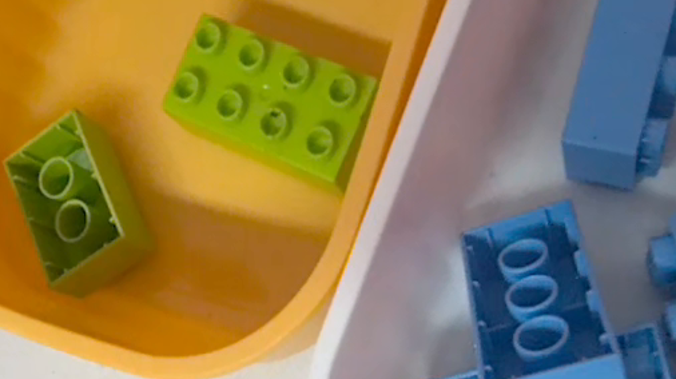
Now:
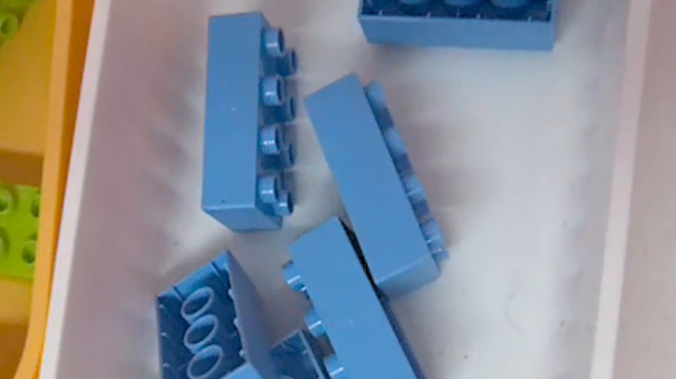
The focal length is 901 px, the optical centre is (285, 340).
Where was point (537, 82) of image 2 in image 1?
out of view
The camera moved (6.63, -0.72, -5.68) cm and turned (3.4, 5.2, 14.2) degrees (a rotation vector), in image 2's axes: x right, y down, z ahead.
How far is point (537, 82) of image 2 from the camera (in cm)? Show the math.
Match in image 1: out of view, so can't triangulate
Estimated depth ~ 30.3 cm
